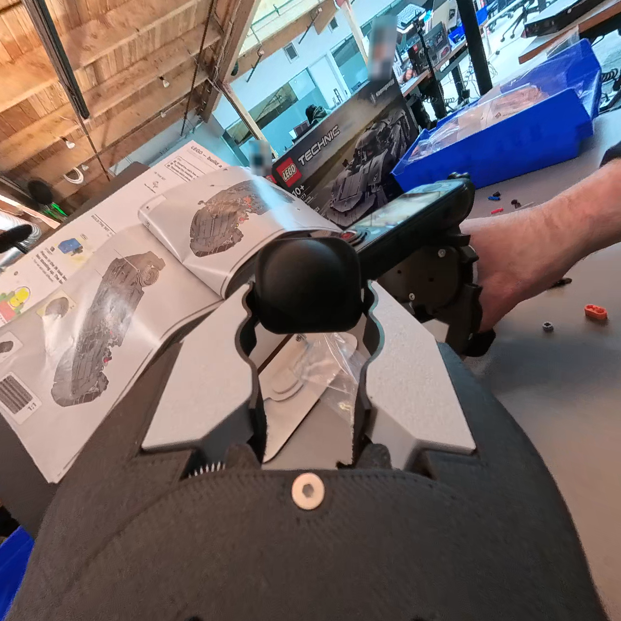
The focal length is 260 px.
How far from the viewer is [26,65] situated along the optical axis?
2.990 metres

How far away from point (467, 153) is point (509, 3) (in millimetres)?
5845

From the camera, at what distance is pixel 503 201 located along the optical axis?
42.9cm

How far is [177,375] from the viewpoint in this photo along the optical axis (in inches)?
3.08

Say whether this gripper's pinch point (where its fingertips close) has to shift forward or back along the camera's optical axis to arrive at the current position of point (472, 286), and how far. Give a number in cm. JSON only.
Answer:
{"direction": "forward", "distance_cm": 2.2}

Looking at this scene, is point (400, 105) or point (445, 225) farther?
point (400, 105)

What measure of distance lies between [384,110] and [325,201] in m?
0.251

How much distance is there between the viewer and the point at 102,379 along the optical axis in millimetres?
284

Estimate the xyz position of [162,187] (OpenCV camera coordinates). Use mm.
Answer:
(-232, -193, 410)

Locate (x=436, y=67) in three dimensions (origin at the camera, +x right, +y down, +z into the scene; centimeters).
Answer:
(117.0, -225.5, 242.0)

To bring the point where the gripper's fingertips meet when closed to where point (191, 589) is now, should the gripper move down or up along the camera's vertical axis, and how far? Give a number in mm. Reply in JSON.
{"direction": "down", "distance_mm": 57}

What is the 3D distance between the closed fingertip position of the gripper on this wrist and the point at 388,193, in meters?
0.565

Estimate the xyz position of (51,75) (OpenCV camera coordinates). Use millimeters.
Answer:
(-3095, -2808, 3114)

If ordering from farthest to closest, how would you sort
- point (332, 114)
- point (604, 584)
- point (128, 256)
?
point (332, 114) → point (128, 256) → point (604, 584)

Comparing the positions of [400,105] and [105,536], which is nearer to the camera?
[105,536]

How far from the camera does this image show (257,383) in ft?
0.250

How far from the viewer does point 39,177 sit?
15.476 ft

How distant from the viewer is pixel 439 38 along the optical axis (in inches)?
93.82

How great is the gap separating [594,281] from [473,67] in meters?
1.418

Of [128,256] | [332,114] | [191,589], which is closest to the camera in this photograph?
[191,589]

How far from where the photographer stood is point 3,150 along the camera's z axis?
3.786 metres

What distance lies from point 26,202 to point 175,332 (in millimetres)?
6051

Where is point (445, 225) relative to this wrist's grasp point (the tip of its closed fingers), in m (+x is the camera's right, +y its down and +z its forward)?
(0.091, -0.042, 0.024)

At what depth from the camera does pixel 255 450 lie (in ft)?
1.111

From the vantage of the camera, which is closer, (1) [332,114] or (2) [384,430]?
(2) [384,430]

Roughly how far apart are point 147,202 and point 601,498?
1.719ft

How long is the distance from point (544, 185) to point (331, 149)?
36.4cm
